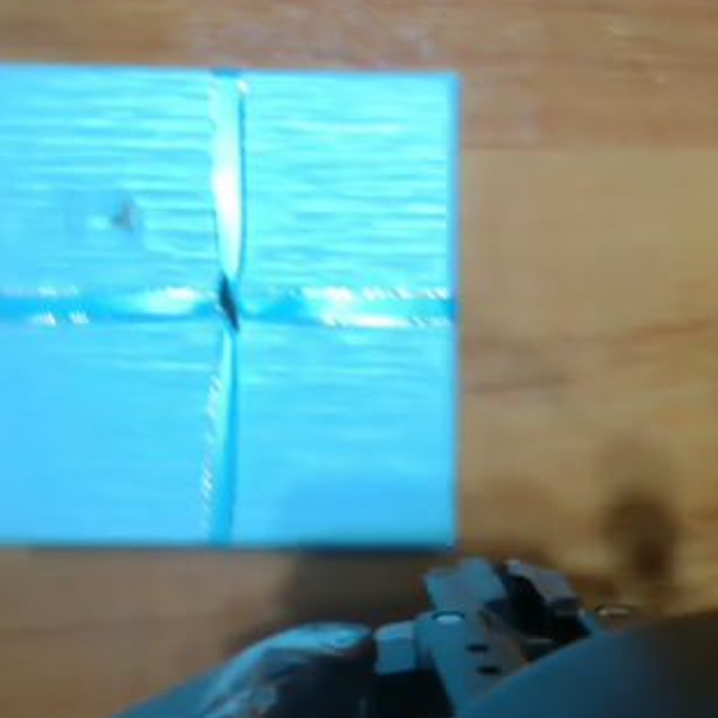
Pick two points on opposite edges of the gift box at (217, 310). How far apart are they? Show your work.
Physical size ≈ 14.9 cm
Edges: (217, 544), (219, 70)
Apparent size = sqrt((219 - 217)^2 + (544 - 70)^2) = 474 px
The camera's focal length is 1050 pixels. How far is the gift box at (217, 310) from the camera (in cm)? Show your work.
Depth = focal length * physical size / apparent size = 1050 * 14.9 / 474 = 33.0 cm
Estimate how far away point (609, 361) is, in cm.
40.7
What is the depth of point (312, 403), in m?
0.33
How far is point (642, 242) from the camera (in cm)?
40.7
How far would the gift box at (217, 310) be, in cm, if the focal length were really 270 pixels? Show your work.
Depth = focal length * physical size / apparent size = 270 * 14.9 / 474 = 8.5 cm
